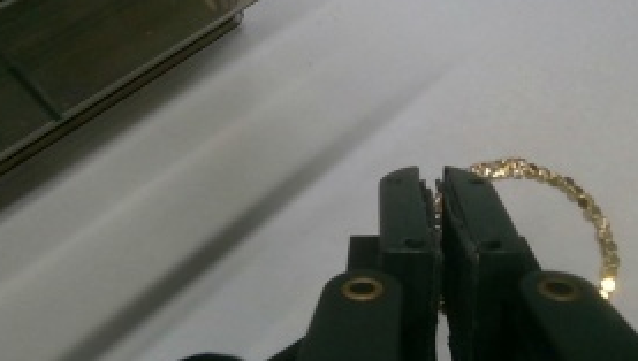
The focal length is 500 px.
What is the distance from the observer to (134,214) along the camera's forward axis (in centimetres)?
18.1

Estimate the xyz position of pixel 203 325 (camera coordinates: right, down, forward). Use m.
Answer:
(-0.035, 0.045, 0.160)

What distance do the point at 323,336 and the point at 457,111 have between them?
5.79 inches

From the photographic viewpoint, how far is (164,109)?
7.95 inches

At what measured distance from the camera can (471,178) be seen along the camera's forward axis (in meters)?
0.098

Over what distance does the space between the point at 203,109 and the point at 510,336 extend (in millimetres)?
154

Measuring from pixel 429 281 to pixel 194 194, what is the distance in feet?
0.397

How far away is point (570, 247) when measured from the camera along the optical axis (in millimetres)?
162

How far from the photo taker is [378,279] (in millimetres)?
74

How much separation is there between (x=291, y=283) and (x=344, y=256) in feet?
0.064

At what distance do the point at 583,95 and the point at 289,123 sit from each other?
119 mm

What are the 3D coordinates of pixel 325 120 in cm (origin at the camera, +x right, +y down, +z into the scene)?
(0.3, -2.3, 19.4)

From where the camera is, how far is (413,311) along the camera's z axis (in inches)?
3.12

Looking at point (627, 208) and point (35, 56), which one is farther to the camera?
point (627, 208)

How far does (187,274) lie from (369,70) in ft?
0.347

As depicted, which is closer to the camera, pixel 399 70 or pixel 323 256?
pixel 323 256

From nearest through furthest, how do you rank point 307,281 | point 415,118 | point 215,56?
point 307,281
point 415,118
point 215,56

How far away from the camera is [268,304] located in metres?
0.161

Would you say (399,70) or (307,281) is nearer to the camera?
(307,281)

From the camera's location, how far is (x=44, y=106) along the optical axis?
0.109 meters

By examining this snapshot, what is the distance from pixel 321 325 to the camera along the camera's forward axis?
0.215 ft

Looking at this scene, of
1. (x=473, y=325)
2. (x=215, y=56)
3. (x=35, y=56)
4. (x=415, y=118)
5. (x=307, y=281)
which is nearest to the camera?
(x=473, y=325)

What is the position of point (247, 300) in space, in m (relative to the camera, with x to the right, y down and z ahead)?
(-0.022, 0.038, 0.163)
